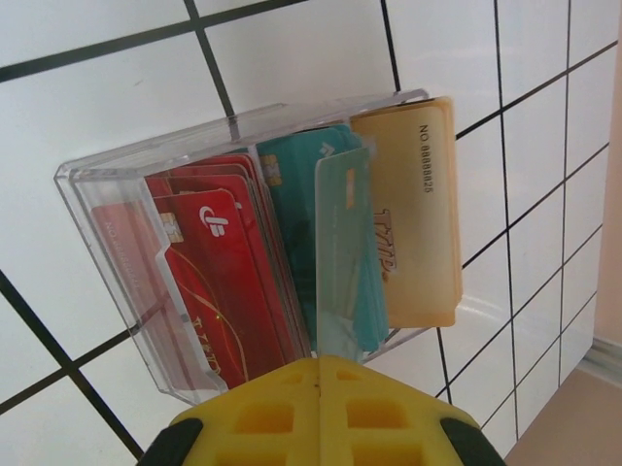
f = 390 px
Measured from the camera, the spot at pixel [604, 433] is 48.6cm away.
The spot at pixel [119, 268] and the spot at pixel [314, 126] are 9.2cm apart.
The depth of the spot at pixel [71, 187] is 13.3cm.
